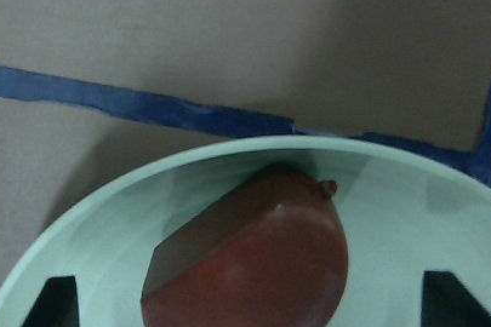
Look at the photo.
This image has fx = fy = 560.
Sideways and up-down adjustment to point the claw at the reddish-brown oblong bun? Reply in plain English. Answer: 0.1 cm to the left and 0.7 cm up in the gripper's own frame.
